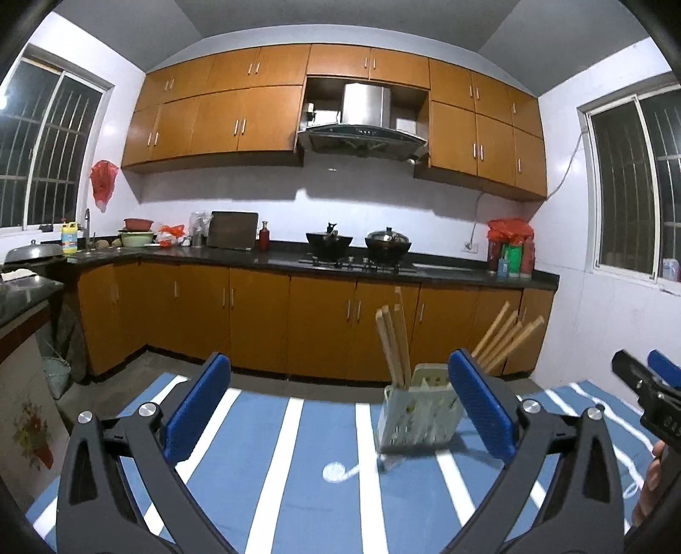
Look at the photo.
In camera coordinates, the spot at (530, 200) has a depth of 1.81m.
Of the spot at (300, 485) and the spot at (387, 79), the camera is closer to the spot at (300, 485).
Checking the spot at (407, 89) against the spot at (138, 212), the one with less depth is the spot at (407, 89).
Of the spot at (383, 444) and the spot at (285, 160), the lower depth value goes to the spot at (383, 444).
